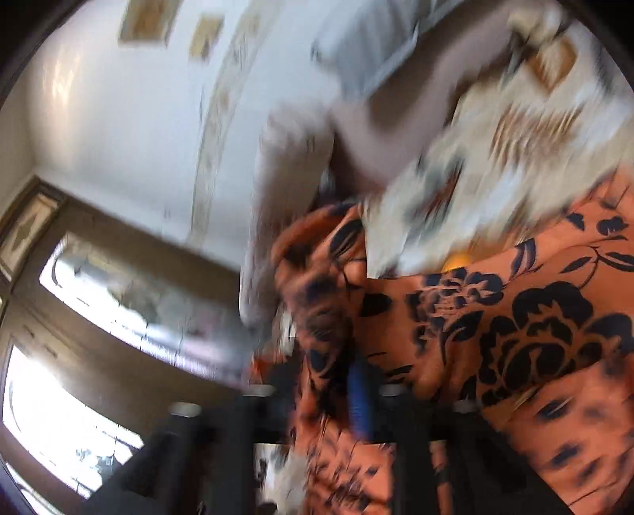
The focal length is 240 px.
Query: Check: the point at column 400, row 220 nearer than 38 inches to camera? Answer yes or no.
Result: Yes
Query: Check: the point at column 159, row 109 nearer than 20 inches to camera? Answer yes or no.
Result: No
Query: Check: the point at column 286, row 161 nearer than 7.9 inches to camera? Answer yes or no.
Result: No
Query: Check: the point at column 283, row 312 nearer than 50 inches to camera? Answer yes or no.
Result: Yes
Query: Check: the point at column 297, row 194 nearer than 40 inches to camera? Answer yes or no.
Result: Yes
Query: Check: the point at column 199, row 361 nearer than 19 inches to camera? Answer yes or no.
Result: No
